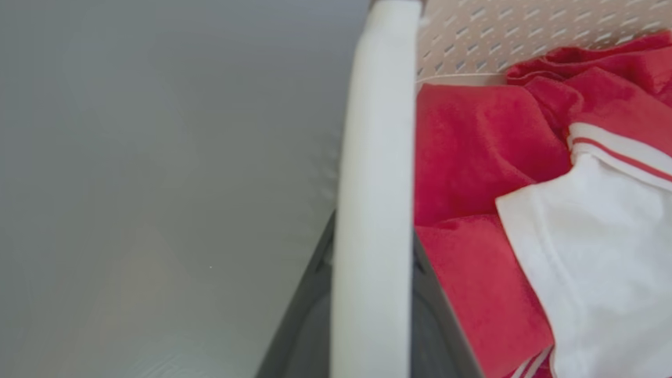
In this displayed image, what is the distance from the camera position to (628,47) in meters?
0.17

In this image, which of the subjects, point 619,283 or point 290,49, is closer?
point 619,283

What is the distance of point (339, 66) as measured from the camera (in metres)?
0.21

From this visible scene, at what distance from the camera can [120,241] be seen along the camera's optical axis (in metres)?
0.19

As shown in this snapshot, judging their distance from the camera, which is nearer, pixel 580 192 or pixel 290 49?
pixel 580 192

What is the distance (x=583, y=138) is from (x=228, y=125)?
0.16m

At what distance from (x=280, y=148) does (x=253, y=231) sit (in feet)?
0.15

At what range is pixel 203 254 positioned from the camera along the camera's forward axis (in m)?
0.20

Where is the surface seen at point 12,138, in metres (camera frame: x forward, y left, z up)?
(0.175, 0.146, 0.023)

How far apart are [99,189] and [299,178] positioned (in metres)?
0.09

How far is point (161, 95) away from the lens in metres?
0.19

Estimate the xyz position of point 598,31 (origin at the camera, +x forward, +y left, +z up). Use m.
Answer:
(0.174, -0.125, 0.075)

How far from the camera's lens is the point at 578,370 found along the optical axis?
0.17 metres

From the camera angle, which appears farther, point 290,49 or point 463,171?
point 290,49

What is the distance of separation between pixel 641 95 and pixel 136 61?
233 millimetres

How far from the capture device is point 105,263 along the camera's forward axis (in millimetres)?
185

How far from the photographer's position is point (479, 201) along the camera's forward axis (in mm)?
161

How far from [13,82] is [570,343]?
0.28 m

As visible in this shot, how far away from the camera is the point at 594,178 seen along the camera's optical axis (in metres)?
0.15

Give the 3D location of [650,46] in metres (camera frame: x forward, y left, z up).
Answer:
(0.175, -0.153, 0.070)

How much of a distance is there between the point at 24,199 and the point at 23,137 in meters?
0.03
